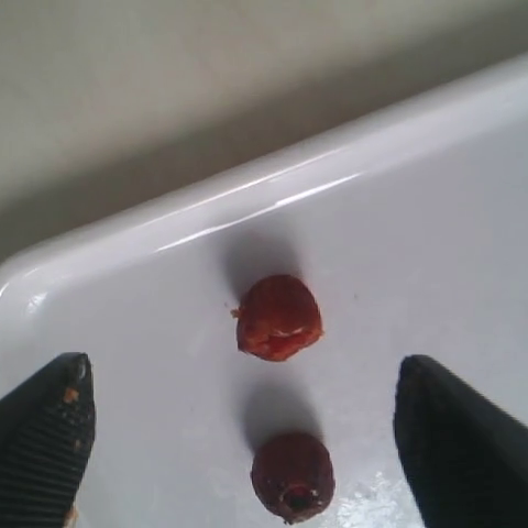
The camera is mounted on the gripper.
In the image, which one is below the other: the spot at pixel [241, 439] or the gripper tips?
The spot at pixel [241, 439] appears below the gripper tips in the image.
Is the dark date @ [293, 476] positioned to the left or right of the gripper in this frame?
Right!
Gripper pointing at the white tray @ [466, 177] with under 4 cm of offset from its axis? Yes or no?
No.
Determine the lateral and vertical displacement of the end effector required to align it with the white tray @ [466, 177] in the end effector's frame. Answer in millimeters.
Move 71 mm right and 31 mm up.
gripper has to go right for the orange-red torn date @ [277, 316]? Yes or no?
Yes.
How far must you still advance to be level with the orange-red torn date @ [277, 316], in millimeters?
42 mm from the fingertips.
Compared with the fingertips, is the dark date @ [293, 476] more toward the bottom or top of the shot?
The dark date @ [293, 476] is nearer the bottom of the shot than the fingertips.
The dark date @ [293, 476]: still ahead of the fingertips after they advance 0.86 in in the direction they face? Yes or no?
Yes.
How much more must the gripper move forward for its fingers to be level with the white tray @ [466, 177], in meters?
Close to 0.065 m.
